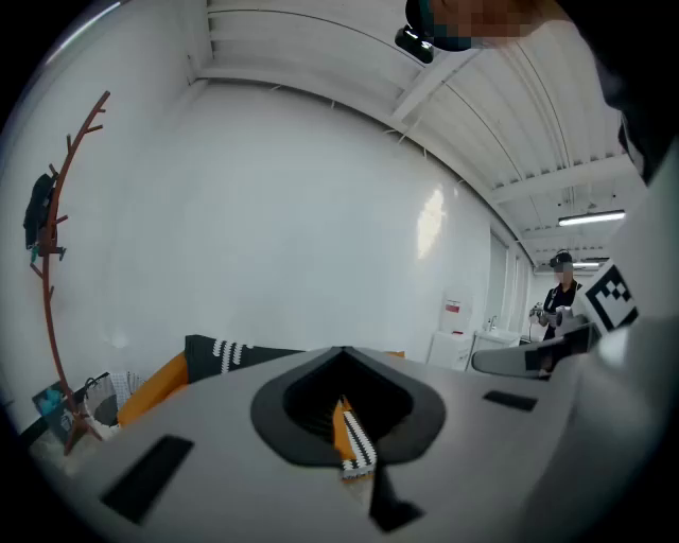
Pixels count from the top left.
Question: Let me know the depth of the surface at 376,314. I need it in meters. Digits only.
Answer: 1.027

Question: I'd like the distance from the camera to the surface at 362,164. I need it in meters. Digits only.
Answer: 1.024

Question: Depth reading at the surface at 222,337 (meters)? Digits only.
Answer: 0.718

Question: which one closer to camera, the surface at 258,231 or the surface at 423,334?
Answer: surface at 258,231

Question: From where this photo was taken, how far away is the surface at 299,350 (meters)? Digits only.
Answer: 0.857

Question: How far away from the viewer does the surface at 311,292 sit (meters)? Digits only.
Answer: 0.894

